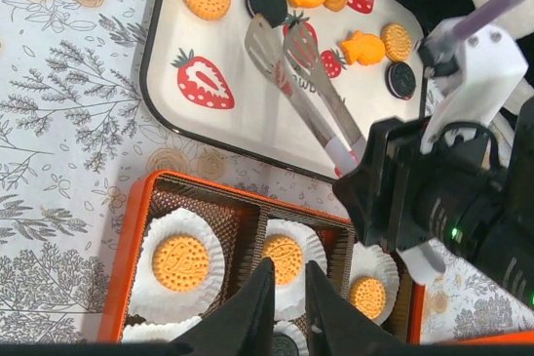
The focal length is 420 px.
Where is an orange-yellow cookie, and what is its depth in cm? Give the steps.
Position in the image: (181, 257)
Endpoints: (161, 283), (200, 243)
Apparent size = sqrt((200 - 161)^2 + (283 - 243)^2) = 56 px
Physical size ≈ 4.8 cm
Depth = focal length * physical size / apparent size = 420 * 4.8 / 56 = 36.0 cm
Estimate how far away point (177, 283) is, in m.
0.36
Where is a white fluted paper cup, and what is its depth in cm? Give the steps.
Position in the image: (165, 305)
Endpoints: (170, 322), (192, 213)
Apparent size = sqrt((192 - 170)^2 + (322 - 213)^2) = 111 px
Physical size ≈ 9.5 cm
Depth = focal length * physical size / apparent size = 420 * 9.5 / 111 = 35.9 cm
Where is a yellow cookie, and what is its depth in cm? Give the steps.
Position in the image: (397, 38)
Endpoints: (392, 24), (403, 60)
Apparent size = sqrt((403 - 392)^2 + (60 - 24)^2) = 38 px
Physical size ≈ 4.9 cm
Depth = focal length * physical size / apparent size = 420 * 4.9 / 38 = 54.2 cm
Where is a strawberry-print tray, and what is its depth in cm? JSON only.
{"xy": [213, 100], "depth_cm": 40.0}
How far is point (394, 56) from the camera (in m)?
0.53
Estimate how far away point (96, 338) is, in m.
0.33
